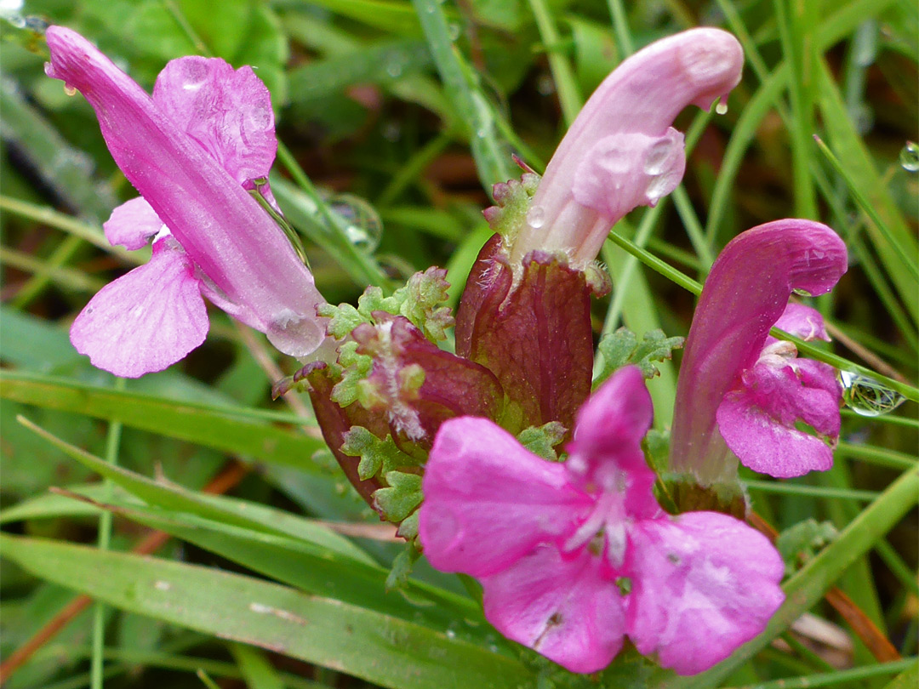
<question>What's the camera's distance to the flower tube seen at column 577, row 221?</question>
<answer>6.4 centimetres.</answer>
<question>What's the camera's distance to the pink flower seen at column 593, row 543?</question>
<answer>5.6 centimetres.</answer>
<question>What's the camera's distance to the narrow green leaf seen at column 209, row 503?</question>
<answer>8.2 centimetres.</answer>
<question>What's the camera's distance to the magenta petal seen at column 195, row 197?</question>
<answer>6.5 centimetres.</answer>
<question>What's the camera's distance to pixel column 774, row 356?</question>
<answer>6.7 centimetres.</answer>
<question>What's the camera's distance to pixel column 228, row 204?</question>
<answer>6.5 centimetres.</answer>
